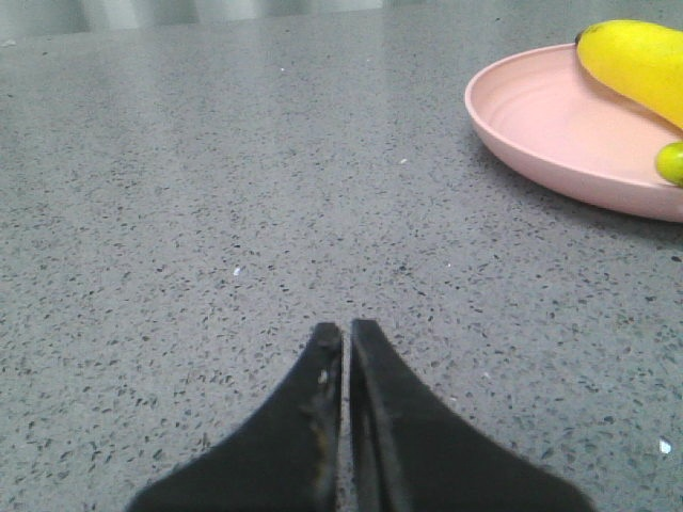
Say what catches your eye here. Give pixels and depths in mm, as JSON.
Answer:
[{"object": "banana", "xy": [640, 59], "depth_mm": 286}, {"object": "pink plate", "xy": [544, 118], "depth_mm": 316}]

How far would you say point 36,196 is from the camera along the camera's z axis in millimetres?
287

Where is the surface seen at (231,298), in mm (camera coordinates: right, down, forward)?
(-44, 25, 206)

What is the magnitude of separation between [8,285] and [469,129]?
0.253m

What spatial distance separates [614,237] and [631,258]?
0.015m

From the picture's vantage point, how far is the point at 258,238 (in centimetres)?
23.9

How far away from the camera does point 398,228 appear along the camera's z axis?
238 millimetres

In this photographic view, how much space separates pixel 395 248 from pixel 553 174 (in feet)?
0.248

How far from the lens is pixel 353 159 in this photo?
29.9 centimetres

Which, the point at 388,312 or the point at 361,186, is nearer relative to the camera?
the point at 388,312

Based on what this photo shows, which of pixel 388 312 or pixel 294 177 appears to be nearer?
pixel 388 312

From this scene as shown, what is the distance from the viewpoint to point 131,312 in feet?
0.667

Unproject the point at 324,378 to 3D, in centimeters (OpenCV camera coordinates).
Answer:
(-0.3, 2.3, 8.5)

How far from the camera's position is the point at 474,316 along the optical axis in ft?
0.622

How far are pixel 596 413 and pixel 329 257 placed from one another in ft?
0.374

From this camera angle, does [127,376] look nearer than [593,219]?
Yes

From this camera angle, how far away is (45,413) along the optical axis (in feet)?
0.546

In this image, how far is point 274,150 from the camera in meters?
0.316
